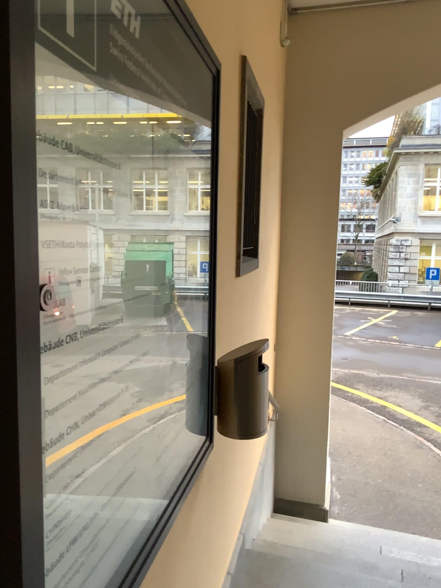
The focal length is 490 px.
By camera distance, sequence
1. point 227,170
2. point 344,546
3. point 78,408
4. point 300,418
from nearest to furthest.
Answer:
point 78,408, point 227,170, point 344,546, point 300,418

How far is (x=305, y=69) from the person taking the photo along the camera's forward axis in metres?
3.87

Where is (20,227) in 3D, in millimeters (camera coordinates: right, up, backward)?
(-203, 61, -495)

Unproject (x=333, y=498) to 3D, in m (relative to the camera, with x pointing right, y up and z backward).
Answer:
(1.08, -2.01, -4.63)

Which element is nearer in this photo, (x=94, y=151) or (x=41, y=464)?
(x=41, y=464)

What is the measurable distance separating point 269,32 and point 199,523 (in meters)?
2.55

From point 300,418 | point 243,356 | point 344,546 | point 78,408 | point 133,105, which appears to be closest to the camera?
point 78,408

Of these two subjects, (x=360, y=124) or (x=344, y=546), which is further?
(x=360, y=124)

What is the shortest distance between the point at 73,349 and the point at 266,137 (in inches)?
87.8

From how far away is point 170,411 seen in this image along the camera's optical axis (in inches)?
44.6

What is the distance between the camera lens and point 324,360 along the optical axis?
4.06 m

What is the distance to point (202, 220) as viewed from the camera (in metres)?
1.32

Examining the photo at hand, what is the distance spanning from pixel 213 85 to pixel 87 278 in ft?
2.58

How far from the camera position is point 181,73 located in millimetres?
1149

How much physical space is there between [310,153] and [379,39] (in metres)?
0.97

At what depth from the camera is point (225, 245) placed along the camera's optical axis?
1866mm

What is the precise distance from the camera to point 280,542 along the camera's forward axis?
2744mm

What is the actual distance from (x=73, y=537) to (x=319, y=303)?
3488mm

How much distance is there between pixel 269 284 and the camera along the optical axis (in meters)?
3.04

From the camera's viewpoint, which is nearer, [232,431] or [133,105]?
[133,105]

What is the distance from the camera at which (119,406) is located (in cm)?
83

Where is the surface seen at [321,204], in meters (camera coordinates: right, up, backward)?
(0.83, 0.68, -3.95)

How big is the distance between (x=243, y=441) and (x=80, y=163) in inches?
76.4
